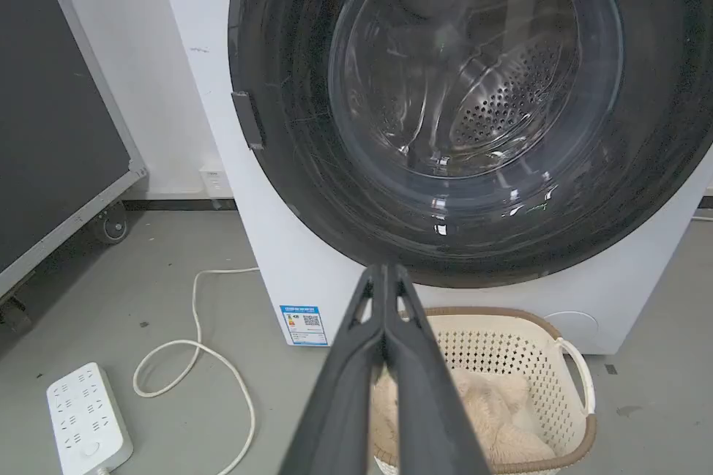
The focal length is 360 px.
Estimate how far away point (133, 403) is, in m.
0.654
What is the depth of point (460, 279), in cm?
48.5
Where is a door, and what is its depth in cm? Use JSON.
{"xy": [295, 190], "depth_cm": 43.6}
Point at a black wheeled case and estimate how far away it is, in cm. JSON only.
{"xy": [17, 146], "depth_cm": 74.9}
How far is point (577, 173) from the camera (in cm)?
41.5
